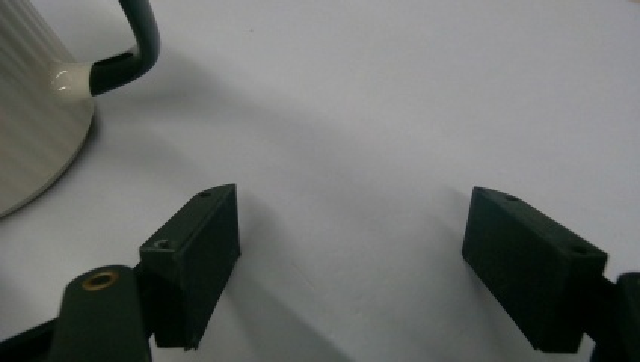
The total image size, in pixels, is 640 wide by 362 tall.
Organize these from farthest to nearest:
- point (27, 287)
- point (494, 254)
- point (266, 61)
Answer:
1. point (266, 61)
2. point (27, 287)
3. point (494, 254)

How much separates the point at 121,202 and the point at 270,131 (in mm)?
57

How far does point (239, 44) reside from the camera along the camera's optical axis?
0.15 meters

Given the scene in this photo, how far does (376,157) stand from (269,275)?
0.183 feet

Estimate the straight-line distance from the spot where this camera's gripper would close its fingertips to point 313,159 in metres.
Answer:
0.02

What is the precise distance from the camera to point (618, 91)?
137 millimetres

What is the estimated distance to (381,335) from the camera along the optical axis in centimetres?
9.0

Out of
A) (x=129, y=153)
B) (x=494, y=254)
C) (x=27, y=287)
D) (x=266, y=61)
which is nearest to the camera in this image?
(x=494, y=254)

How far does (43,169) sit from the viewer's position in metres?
0.10

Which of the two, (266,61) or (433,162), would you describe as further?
(266,61)

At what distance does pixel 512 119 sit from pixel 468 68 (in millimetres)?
31

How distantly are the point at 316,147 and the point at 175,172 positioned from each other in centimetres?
5.1

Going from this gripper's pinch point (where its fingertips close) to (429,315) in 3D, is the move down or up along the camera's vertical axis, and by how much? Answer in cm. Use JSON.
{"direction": "down", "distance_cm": 3.2}

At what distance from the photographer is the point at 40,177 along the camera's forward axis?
0.11m

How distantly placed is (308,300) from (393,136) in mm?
67

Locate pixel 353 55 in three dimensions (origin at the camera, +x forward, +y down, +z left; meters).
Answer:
(0.148, -0.057, -0.015)

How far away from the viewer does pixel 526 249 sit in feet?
0.22

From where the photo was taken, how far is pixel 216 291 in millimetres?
74

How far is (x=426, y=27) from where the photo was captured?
6.23 inches

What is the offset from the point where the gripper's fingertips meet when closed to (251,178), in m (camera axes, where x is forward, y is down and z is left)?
(0.003, -0.007, 0.033)

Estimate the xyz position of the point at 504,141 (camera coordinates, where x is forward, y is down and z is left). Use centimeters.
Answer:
(12.4, -1.5, -7.0)

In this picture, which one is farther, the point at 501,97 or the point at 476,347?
the point at 501,97

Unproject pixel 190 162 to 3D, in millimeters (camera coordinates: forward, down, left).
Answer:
(119, -7, 47)

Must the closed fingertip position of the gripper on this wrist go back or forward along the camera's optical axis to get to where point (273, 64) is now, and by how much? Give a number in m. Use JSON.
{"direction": "forward", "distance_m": 0.033}

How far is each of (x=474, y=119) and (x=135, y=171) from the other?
130 mm

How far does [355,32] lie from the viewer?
0.16m
